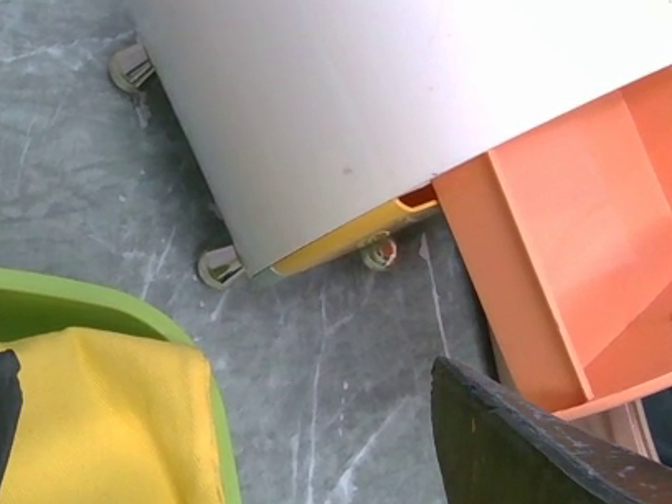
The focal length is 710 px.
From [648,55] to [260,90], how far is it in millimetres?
141

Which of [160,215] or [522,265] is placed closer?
[522,265]

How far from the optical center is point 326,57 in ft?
0.89

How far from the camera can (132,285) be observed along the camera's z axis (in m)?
0.38

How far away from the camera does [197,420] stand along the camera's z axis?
265 mm

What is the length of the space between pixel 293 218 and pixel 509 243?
3.42 inches

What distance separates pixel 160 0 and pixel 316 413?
9.79 inches

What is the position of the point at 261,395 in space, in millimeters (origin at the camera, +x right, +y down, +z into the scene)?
(-44, 84, 411)

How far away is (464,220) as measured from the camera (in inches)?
10.67

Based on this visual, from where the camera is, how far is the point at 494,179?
259mm

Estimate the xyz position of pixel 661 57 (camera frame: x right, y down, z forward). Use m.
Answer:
(0.110, -0.066, 0.261)

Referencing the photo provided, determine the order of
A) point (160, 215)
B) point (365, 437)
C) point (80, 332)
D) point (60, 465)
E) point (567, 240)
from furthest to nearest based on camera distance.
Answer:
point (365, 437), point (160, 215), point (567, 240), point (80, 332), point (60, 465)

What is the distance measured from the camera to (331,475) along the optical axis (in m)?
0.42

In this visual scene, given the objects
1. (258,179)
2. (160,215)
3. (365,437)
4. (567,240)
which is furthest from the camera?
(365,437)

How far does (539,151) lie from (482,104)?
101 mm

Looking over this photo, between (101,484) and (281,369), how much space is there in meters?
0.18

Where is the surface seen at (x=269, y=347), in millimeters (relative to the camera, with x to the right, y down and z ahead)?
(-40, 58, 425)

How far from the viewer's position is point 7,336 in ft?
0.89

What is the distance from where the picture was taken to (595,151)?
0.38 m

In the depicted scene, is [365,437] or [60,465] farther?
[365,437]

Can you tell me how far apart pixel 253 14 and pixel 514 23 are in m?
0.10

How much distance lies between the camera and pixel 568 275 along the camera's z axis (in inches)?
13.00

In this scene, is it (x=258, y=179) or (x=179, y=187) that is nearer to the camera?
(x=258, y=179)
